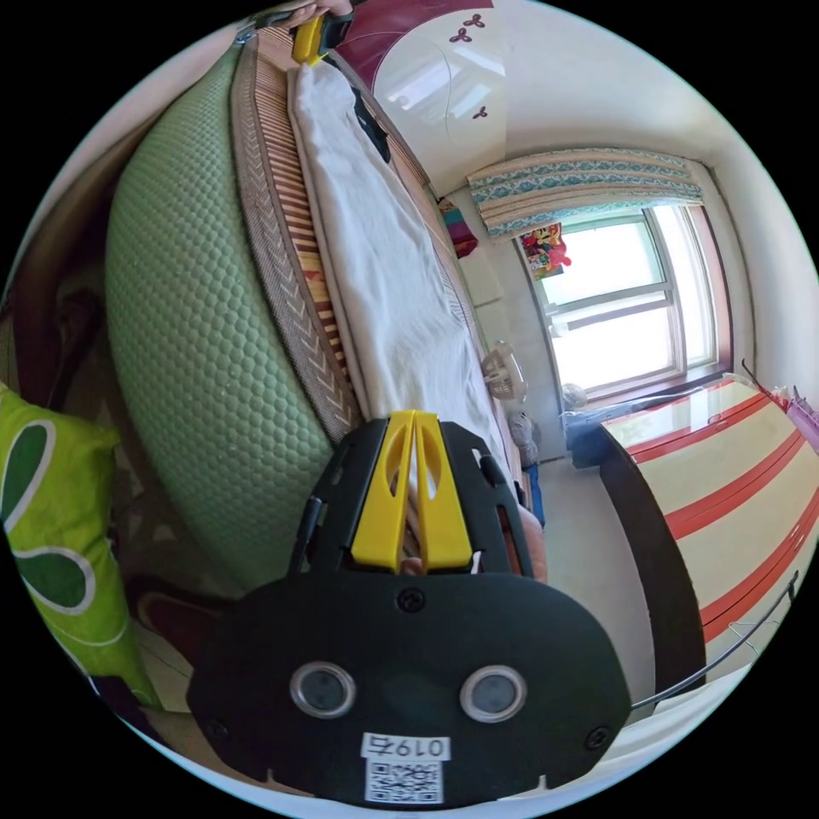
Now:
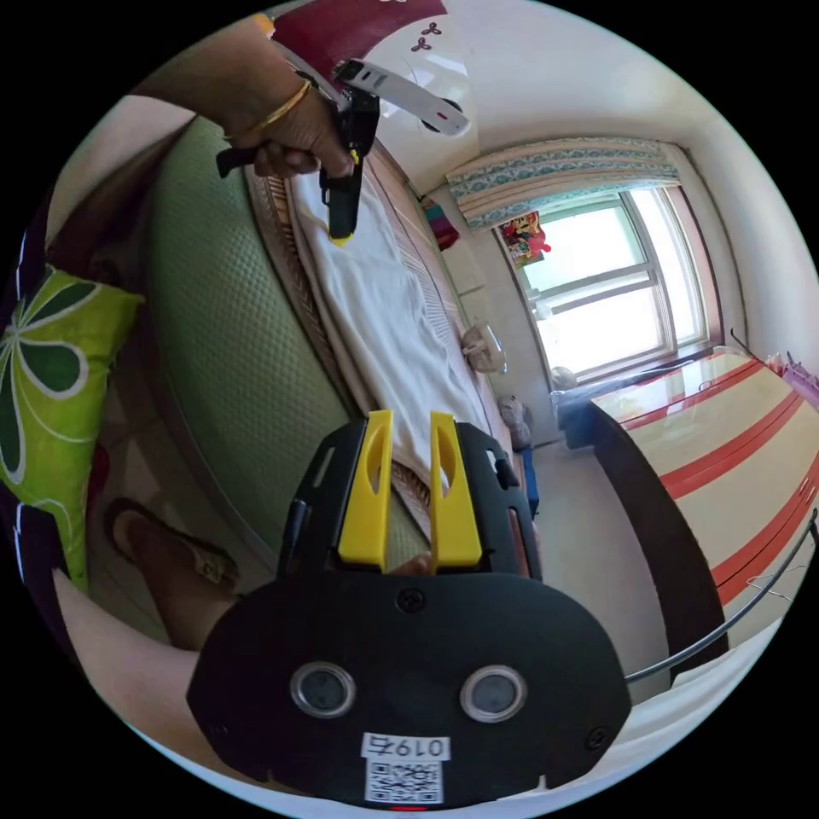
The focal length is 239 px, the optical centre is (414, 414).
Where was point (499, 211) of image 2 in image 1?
[522, 220]
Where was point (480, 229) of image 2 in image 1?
[501, 238]
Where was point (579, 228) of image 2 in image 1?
[600, 242]
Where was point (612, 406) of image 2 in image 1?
[621, 431]
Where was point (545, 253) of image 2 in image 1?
[565, 267]
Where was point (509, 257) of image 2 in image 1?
[528, 268]
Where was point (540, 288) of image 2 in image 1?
[557, 303]
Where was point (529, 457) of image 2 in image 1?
[535, 475]
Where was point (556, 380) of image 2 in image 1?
[566, 397]
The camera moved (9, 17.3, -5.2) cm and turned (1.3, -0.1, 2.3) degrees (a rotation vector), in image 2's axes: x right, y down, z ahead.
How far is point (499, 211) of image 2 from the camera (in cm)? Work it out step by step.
Match in image 1: (522, 220)
Lens distortion: too large to triangulate
Depth by eye: about 158.2 cm
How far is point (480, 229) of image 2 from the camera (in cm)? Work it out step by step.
Match in image 1: (501, 238)
Lens distortion: too large to triangulate
Depth by eye: about 176.8 cm
